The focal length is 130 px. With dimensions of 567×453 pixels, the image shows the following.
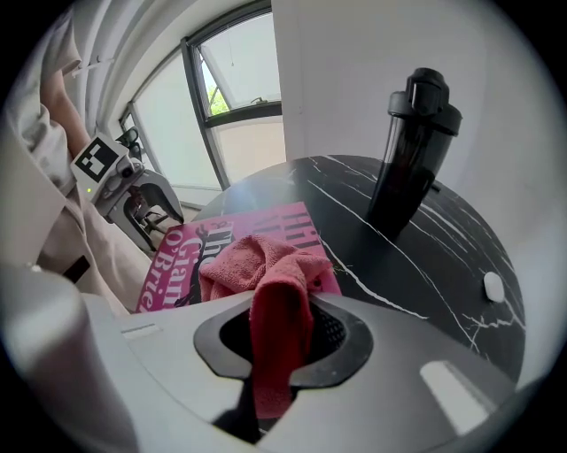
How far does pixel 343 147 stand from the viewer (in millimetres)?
623

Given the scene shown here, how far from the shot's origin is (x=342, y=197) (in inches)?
10.33

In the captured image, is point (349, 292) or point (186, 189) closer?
point (349, 292)

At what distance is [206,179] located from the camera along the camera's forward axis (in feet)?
5.37

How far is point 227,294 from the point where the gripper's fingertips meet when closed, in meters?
0.05

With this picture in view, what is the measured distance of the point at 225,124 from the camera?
3.246 ft

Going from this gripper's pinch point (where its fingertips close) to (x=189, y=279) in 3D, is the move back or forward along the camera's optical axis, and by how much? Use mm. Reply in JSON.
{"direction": "forward", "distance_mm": 23}

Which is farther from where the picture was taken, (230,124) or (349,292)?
(230,124)

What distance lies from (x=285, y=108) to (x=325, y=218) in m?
0.67

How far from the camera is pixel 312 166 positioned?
0.39 metres

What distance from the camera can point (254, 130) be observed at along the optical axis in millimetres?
1019

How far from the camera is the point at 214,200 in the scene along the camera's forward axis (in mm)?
299

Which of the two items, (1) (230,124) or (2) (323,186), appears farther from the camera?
(1) (230,124)

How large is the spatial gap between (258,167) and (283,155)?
1.068ft

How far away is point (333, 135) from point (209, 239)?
721 millimetres

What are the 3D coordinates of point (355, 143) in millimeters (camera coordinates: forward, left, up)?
(588, -355, 402)

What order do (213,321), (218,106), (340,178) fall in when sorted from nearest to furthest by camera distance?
1. (213,321)
2. (340,178)
3. (218,106)

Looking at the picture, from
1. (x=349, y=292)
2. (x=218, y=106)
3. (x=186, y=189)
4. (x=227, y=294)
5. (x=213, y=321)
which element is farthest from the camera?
(x=186, y=189)

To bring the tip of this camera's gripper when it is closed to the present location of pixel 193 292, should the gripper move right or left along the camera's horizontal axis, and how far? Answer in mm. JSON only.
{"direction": "left", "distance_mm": 93}

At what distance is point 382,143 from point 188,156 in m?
2.06

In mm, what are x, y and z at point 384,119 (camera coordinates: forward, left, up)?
(452, -456, 479)

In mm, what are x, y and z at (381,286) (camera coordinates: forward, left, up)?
(133, -114, -77)

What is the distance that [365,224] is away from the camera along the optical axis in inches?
8.11

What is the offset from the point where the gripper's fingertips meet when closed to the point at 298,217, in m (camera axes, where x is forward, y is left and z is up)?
(0.080, -0.023, 0.060)

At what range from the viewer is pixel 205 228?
18.7 cm

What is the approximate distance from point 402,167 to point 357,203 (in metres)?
0.12

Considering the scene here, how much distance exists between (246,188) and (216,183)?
1609 mm
